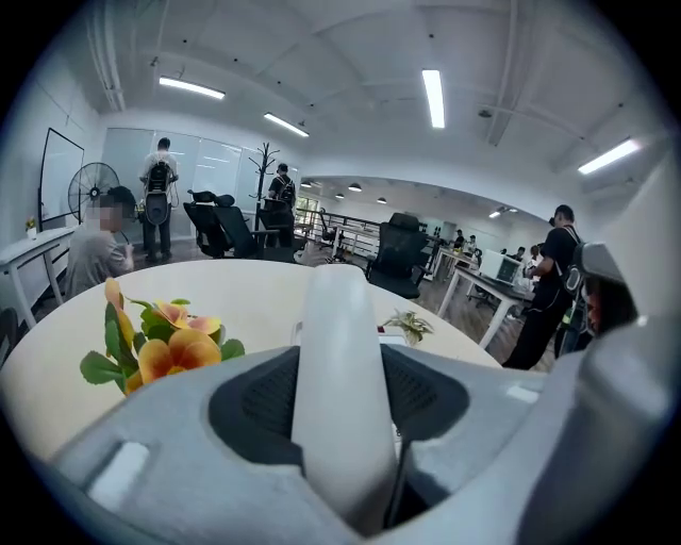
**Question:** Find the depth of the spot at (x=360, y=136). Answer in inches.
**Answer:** 142.8

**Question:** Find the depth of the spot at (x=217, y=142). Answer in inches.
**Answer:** 100.6

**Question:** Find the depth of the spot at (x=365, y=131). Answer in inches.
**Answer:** 138.4

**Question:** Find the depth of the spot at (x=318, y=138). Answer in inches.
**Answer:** 168.4

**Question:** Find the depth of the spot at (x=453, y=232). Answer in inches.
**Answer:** 187.9

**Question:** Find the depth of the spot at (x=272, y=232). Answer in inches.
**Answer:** 51.5

